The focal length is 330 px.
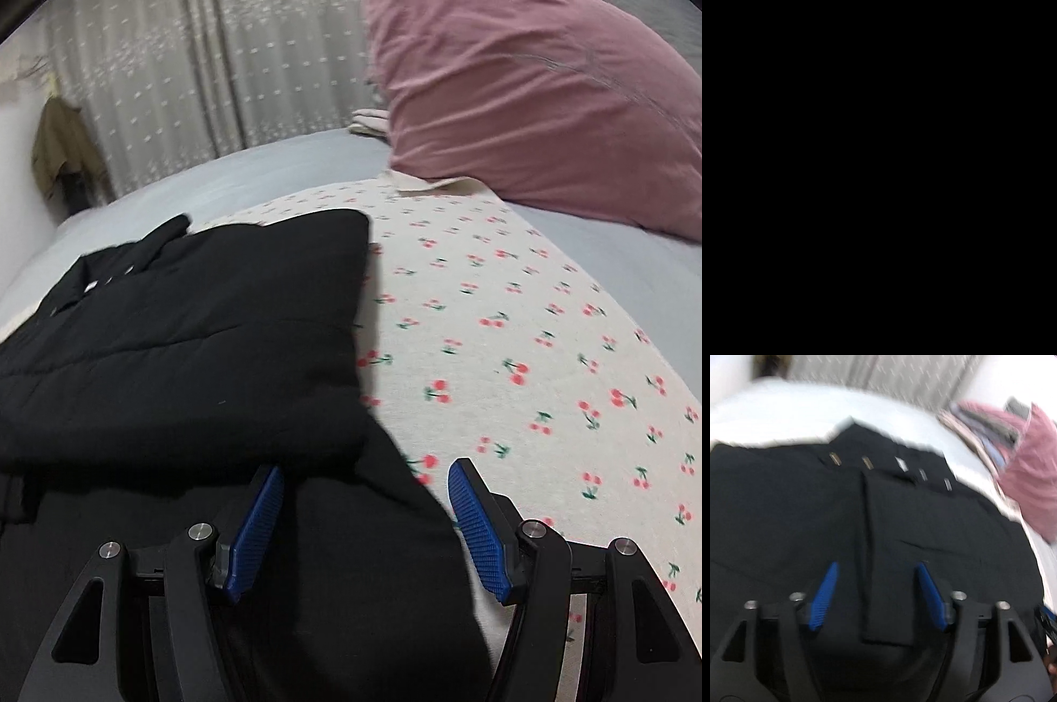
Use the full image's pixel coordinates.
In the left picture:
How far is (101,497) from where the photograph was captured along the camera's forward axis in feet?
0.38

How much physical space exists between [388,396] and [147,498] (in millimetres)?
123

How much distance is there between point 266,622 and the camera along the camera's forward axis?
7.7 centimetres

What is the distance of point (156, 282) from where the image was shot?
215 millimetres

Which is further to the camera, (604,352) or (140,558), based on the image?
(604,352)

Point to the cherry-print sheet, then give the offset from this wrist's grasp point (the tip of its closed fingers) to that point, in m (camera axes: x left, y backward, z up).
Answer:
[554,367], offset (-0.102, -0.029, 0.039)

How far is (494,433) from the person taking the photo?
0.14 metres

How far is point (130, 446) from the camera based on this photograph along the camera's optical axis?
0.375 ft

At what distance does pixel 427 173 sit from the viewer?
381 millimetres

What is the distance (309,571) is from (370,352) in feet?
0.39

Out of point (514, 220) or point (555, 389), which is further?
point (514, 220)

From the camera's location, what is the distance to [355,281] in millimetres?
183

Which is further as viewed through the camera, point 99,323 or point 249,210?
point 249,210

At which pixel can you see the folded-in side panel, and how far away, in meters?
(193, 345), 0.151 meters

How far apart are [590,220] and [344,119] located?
215.0 cm

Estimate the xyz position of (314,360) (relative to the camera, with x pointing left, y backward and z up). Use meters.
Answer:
(0.015, -0.136, -0.004)

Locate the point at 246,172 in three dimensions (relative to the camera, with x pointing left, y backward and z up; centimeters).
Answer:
(24.0, -66.6, 41.4)

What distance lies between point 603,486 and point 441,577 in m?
0.08

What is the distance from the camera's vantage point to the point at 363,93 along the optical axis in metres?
1.77
